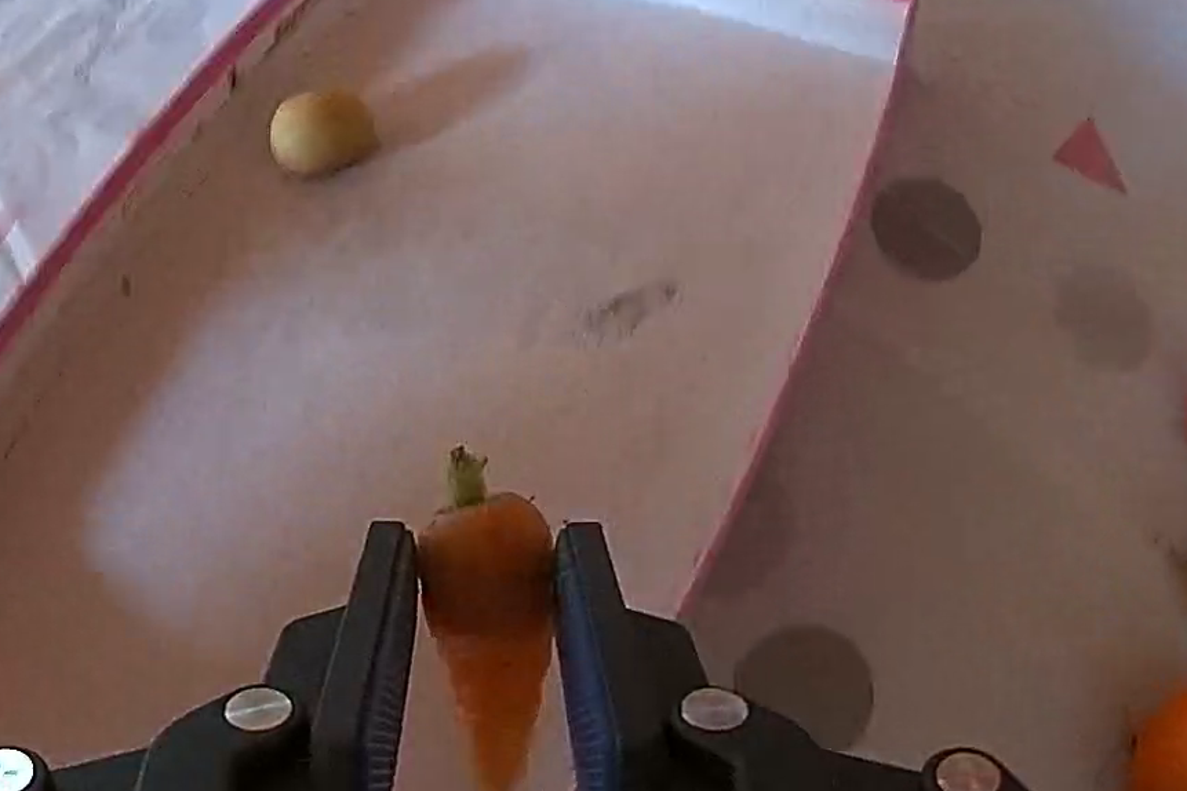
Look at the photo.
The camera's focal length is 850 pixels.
Judging by the image, which way, down or up, should the small orange carrot go to reach the small yellow-brown round fruit at (321, 134)? Answer in JSON.
Answer:
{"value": "up"}
Does the small yellow-brown round fruit at (321, 134) have to move farther from or closer to the camera to get to the small orange carrot? Answer in JSON.
Answer:
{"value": "closer"}
Hey, quick question: would the small yellow-brown round fruit at (321, 134) be narrow enough for the gripper if the fingers open to 7.5 cm? Answer in JSON.
Answer:
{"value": true}
